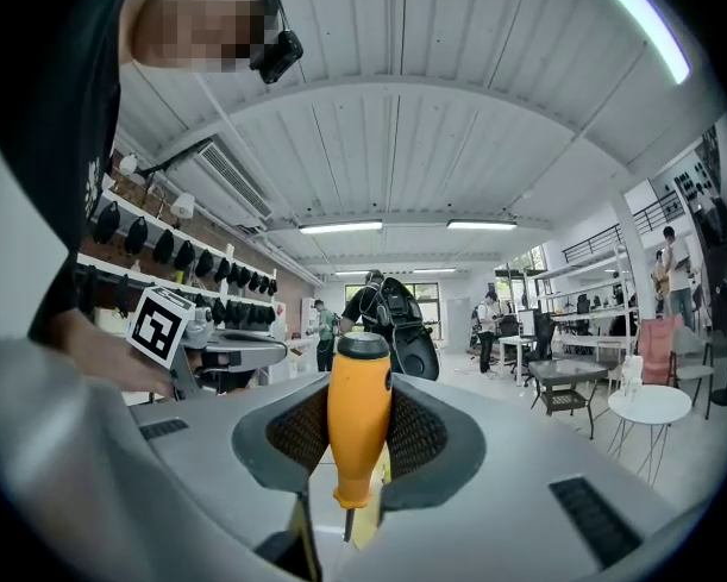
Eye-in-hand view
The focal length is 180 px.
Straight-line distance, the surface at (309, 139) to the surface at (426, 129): 116 centimetres.
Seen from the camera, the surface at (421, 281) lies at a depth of 559 centimetres.
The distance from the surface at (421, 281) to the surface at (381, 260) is 173 centimetres.
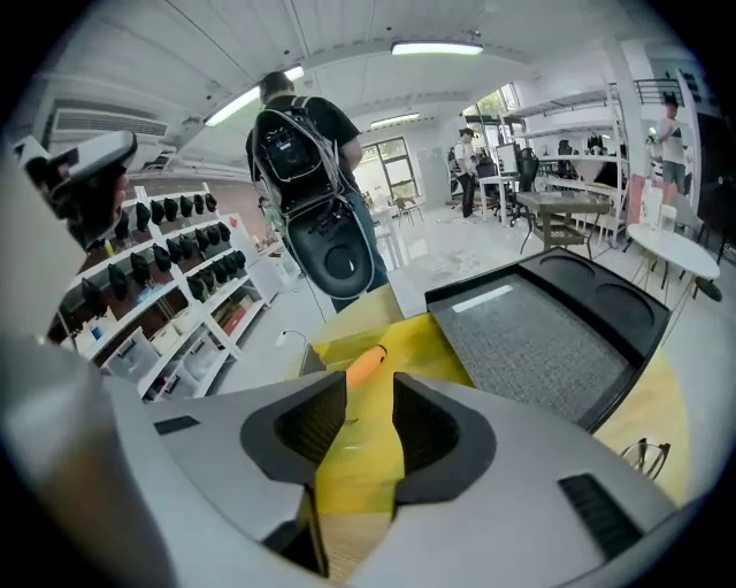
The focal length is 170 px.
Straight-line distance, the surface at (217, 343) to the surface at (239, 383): 54 centimetres.
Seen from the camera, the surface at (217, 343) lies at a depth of 147 centimetres.
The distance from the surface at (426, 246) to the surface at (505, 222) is 141 centimetres.
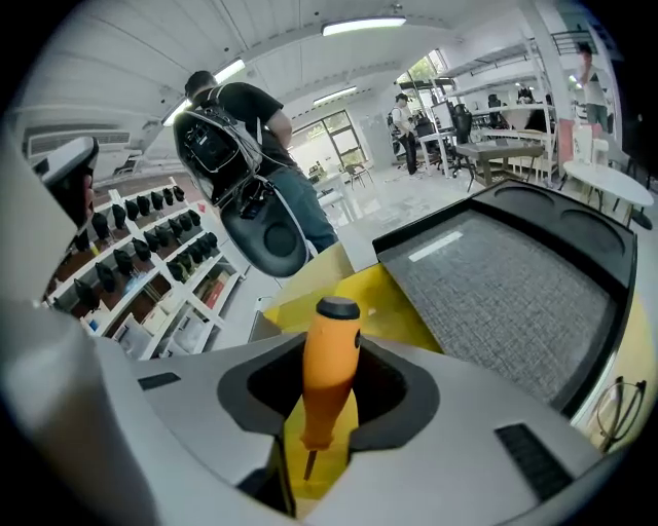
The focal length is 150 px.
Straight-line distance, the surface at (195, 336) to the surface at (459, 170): 478 centimetres.
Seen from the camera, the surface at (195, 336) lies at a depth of 128 centimetres.
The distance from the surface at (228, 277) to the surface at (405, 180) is 395 centimetres.
